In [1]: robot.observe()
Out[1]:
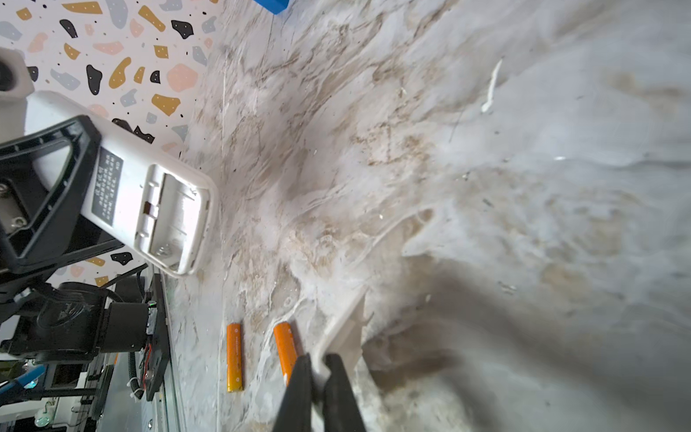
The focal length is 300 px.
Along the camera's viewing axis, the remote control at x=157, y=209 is fourteen centimetres out.
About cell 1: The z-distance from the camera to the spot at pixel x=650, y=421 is seven centimetres.
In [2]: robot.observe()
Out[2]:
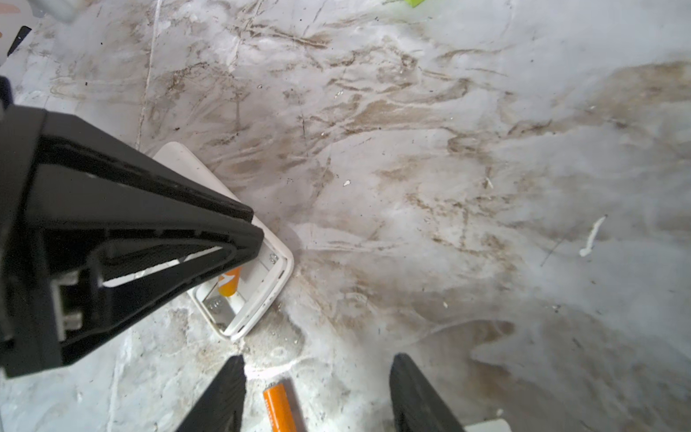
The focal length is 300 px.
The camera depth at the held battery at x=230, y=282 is sixteen centimetres.
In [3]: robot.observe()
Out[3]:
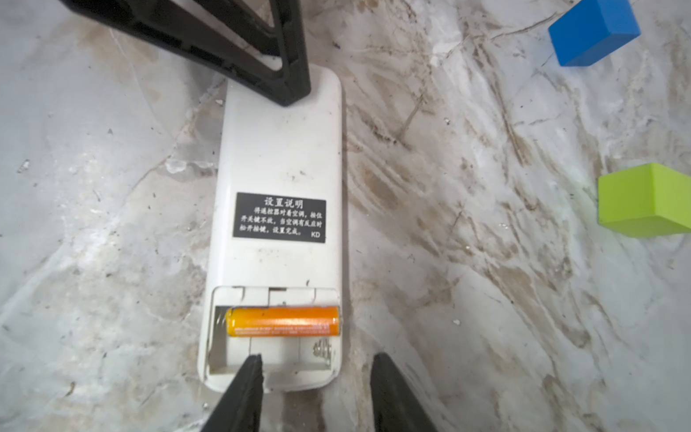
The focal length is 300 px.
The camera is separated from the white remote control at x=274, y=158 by twelve centimetres.
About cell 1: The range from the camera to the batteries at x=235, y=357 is twenty-one centimetres.
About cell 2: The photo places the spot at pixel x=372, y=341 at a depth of fourteen centimetres.
